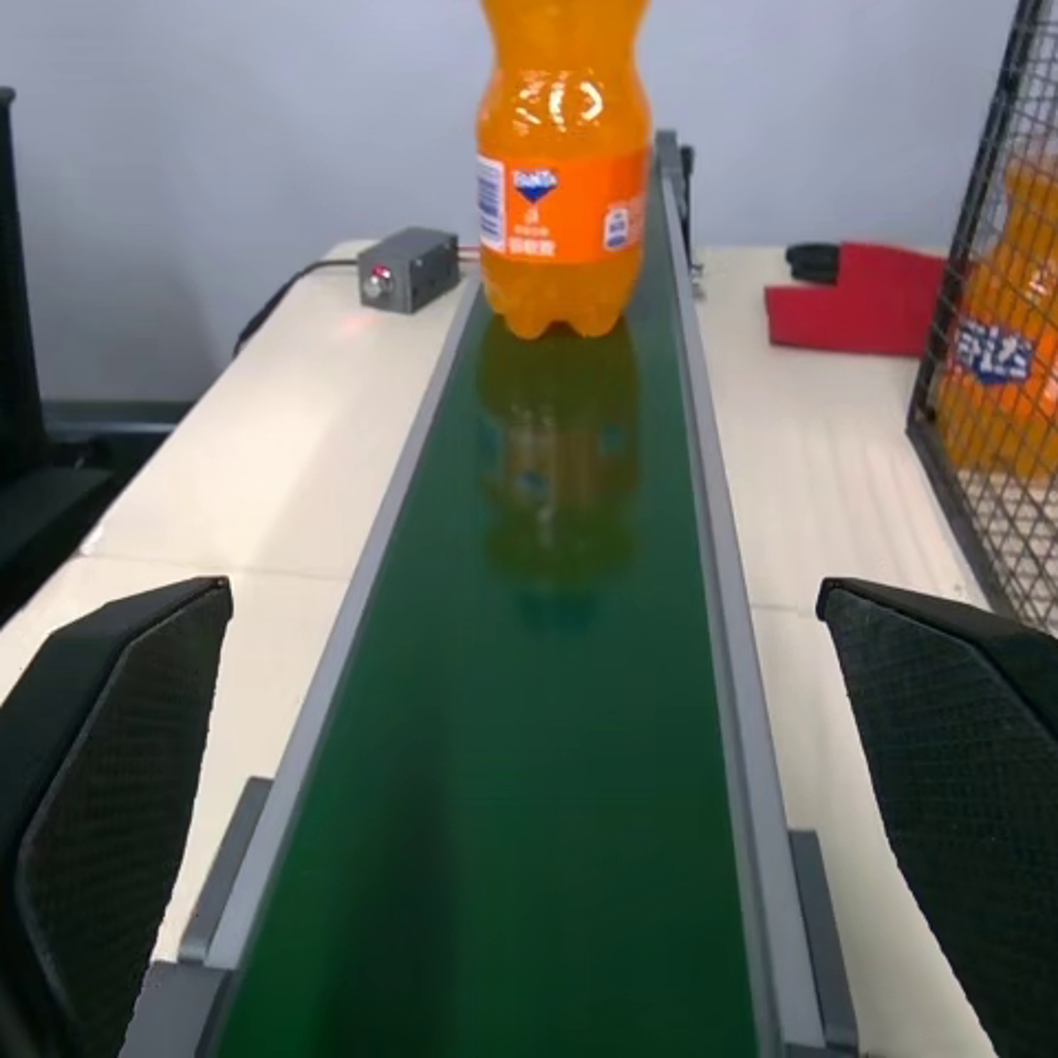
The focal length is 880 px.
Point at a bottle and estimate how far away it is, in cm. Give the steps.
Position in the image: (565, 115)
Opposite edges: (479, 169), (646, 169)
Size in pixels = 646 - 479 = 167 px
Actual size ≈ 5.8 cm
Depth = focal length × actual size / size in pixels = 880 × 5.8 / 167 = 30.6 cm
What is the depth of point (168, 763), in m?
0.081
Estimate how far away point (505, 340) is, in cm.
32.9
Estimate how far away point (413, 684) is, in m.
0.188
